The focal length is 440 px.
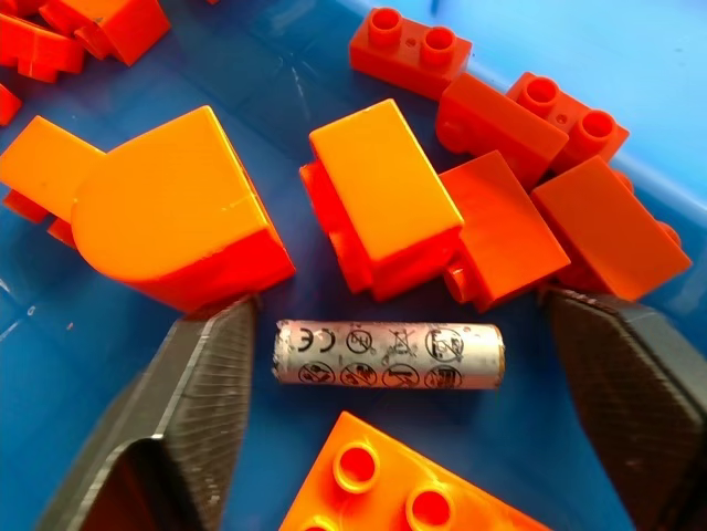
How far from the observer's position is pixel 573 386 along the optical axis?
86 millimetres

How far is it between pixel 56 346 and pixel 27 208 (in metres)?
0.037

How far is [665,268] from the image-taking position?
97mm

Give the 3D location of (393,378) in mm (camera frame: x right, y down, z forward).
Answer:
(10, 24, 94)

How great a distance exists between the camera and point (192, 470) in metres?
0.061

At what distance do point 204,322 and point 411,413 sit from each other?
0.055 metres

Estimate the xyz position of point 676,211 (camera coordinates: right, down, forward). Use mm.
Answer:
(91, -15, 119)

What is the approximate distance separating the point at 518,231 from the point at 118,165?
8.6cm

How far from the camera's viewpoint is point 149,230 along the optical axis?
82 millimetres

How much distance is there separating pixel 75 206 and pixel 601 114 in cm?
12.4

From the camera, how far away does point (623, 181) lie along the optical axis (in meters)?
0.107

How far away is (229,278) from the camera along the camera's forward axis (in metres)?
0.095

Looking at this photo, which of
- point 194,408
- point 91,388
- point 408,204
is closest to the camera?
point 194,408

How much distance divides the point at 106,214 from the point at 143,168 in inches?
0.45

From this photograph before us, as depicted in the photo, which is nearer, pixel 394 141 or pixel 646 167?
pixel 394 141

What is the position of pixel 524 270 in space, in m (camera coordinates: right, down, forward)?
(0.039, 0.001, 0.096)

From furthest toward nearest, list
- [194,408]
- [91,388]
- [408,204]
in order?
1. [91,388]
2. [408,204]
3. [194,408]

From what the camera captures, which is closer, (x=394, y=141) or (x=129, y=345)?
(x=394, y=141)

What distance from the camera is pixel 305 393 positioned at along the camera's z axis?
0.348 feet

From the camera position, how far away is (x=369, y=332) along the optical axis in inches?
3.76

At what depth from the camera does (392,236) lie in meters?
0.083

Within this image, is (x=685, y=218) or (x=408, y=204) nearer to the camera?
(x=408, y=204)

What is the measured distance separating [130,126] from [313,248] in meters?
0.072
